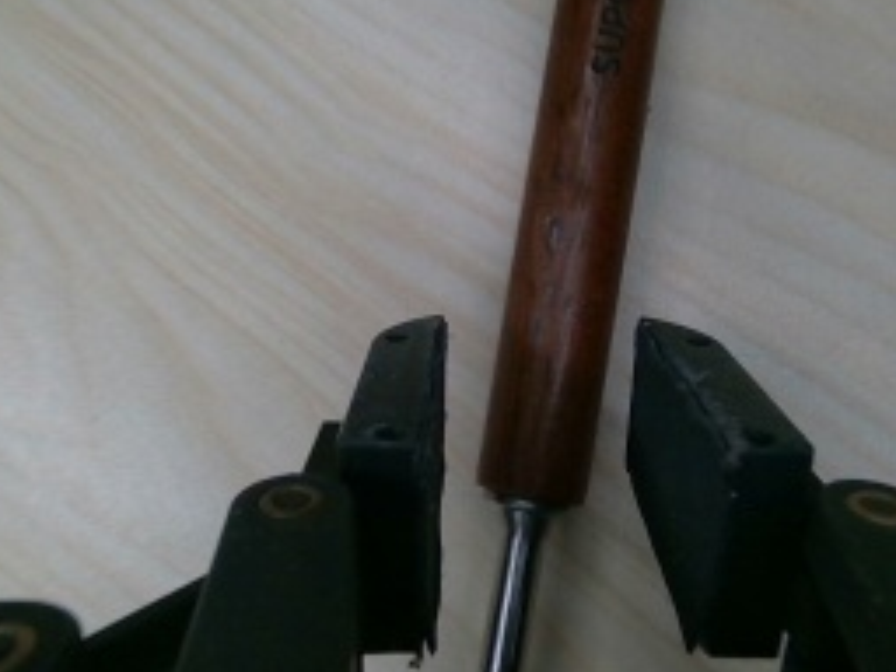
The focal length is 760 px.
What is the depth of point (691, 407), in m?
0.075
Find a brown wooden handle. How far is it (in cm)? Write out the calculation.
Position in the image: (603, 50)
Endpoints: (527, 191), (631, 208)
Apparent size = √((631 − 527)² + (208 − 191)²) = 105 px
Physical size ≈ 1.7 cm
Depth = focal length × physical size ÷ apparent size = 760 × 1.7 ÷ 105 = 12.3 cm
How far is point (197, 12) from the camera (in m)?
0.146
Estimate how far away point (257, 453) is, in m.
0.134
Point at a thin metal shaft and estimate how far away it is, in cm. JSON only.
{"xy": [523, 512], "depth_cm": 11.8}
